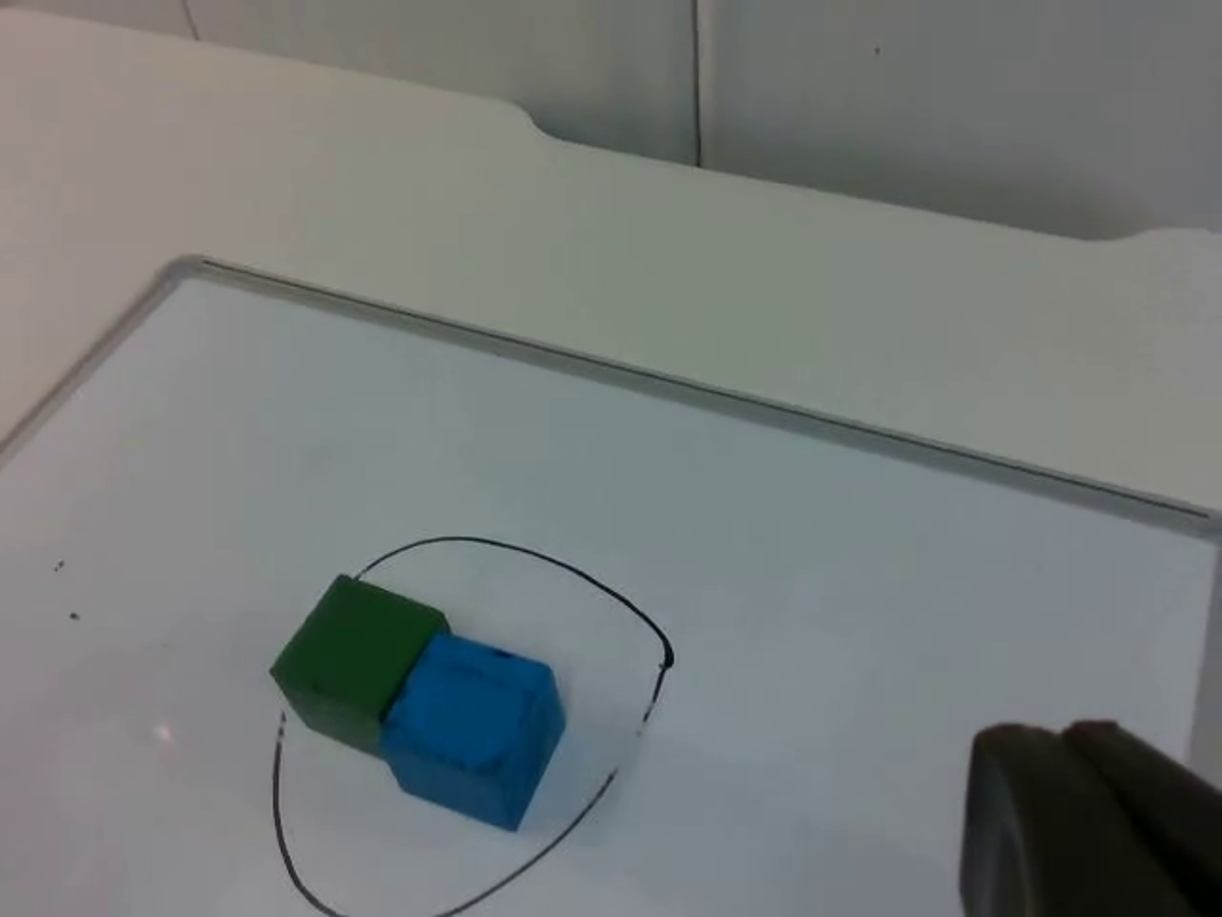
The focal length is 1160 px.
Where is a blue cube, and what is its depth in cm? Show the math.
Location: (472, 726)
Endpoints: (442, 805), (502, 652)
Size in the image = sqrt((502 - 442)**2 + (805 - 652)**2) = 164 px
Actual size ~ 6.4 cm
Distance = focal length * actual size / size in the image = 1160 * 6.4 / 164 = 45.3 cm
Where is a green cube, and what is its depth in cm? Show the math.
Location: (340, 669)
Endpoints: (314, 729), (391, 593)
Size in the image = sqrt((391 - 314)**2 + (729 - 593)**2) = 156 px
Actual size ~ 6.4 cm
Distance = focal length * actual size / size in the image = 1160 * 6.4 / 156 = 47.6 cm
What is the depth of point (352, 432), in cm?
58.9
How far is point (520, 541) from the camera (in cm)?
53.9
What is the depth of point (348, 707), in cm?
43.4
